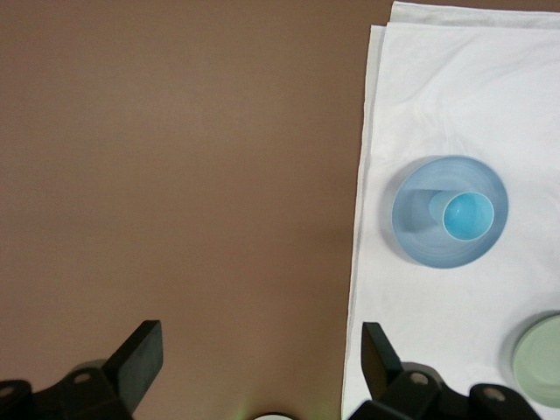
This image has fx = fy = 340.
Q1. narrower than 36 centimeters, the blue plate?
A1. Yes.

Q2. Give me the range from the camera to the blue plate.
A2. Roughly 59.8 centimeters.

Q3. how far away is the cup at (x=464, y=213) from the camera in this shot
A3. Roughly 55.5 centimeters.

